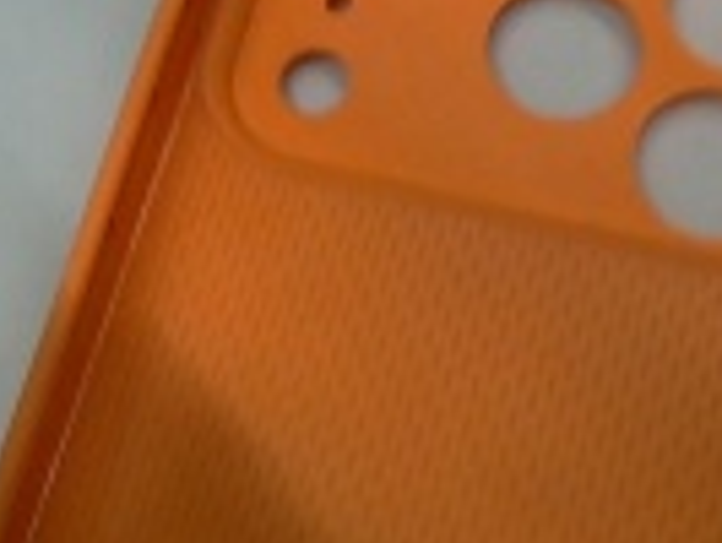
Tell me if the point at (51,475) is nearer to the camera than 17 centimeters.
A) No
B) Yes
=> B) Yes
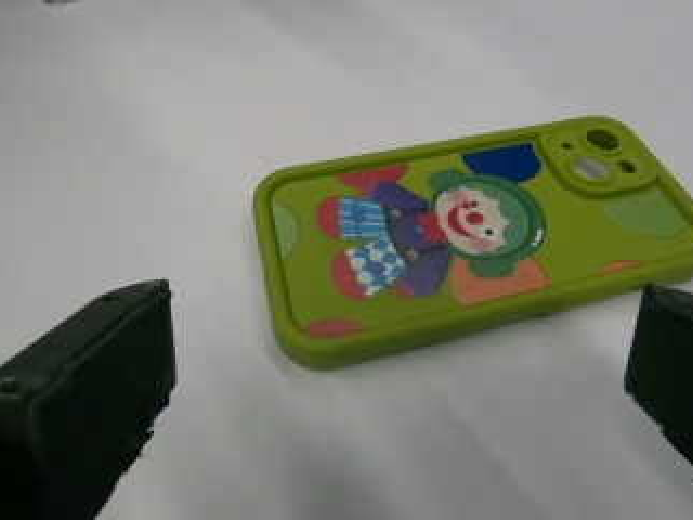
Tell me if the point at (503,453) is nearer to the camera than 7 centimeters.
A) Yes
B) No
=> B) No
